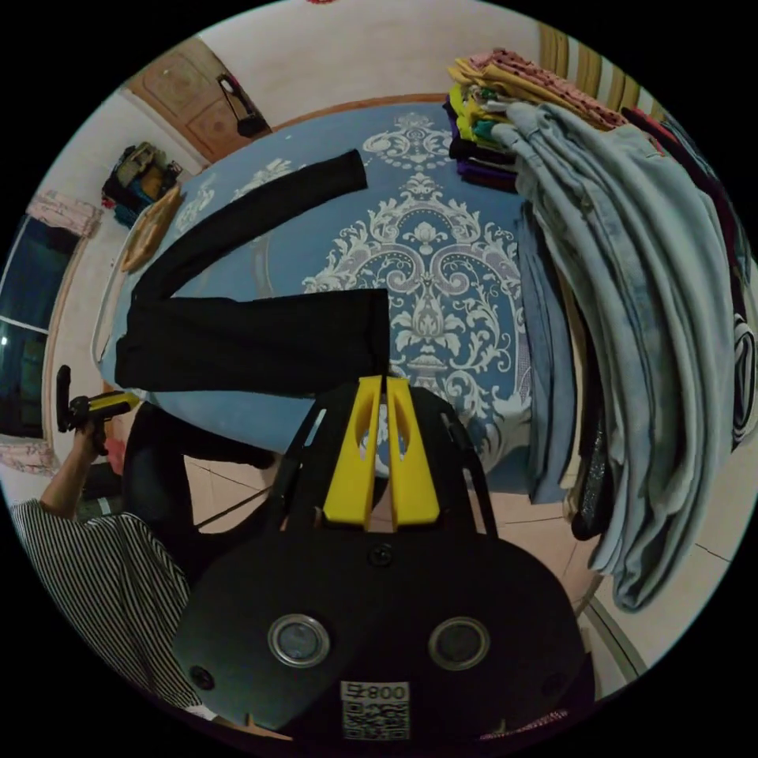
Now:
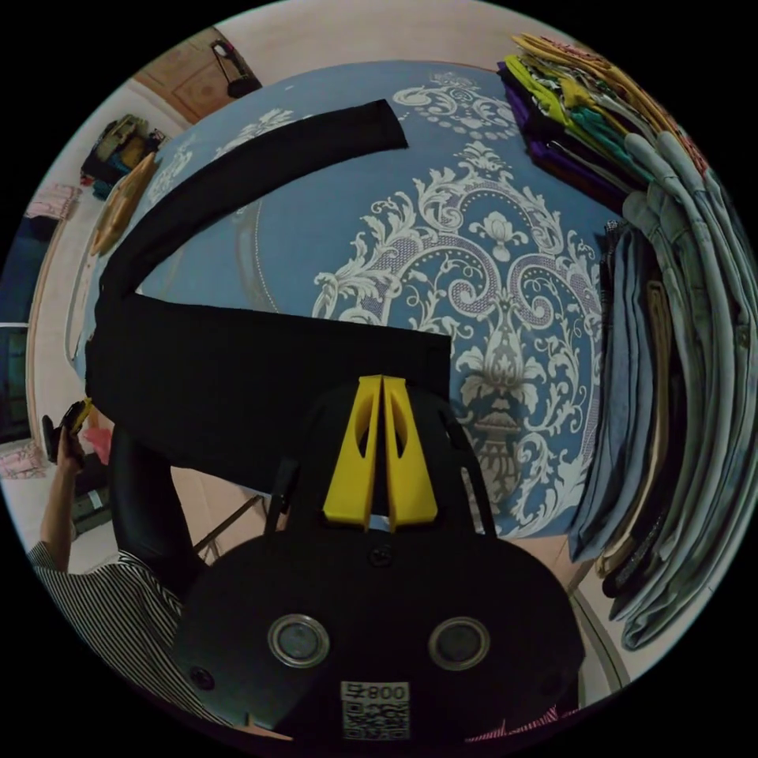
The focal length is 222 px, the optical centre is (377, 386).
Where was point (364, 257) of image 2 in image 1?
[333, 265]
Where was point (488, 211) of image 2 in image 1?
[418, 223]
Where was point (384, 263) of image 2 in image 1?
[345, 267]
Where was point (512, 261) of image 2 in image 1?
[433, 253]
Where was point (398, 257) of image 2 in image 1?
[354, 262]
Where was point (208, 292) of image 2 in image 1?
[231, 295]
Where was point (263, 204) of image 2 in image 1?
[271, 235]
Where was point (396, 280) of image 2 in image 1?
[353, 276]
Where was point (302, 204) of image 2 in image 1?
[297, 234]
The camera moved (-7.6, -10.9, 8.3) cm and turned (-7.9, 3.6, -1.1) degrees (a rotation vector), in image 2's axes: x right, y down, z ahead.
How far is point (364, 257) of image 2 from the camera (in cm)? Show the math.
In image 1: (333, 265)
Lens distortion: too large to triangulate
Estimated depth ~ 22.3 cm
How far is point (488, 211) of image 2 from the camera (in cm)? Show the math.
In image 1: (418, 223)
Lens distortion: too large to triangulate
Estimated depth ~ 19.7 cm
